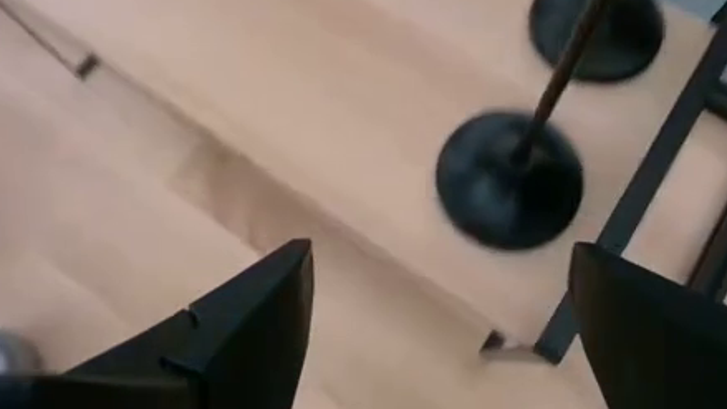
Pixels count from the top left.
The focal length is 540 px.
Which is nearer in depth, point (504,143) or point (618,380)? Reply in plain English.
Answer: Point (618,380) is nearer the lens.
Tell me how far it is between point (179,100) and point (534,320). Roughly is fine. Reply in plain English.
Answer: That's roughly 204 millimetres.
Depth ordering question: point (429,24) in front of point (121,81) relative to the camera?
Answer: yes
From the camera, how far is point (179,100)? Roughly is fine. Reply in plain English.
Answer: 279 millimetres.
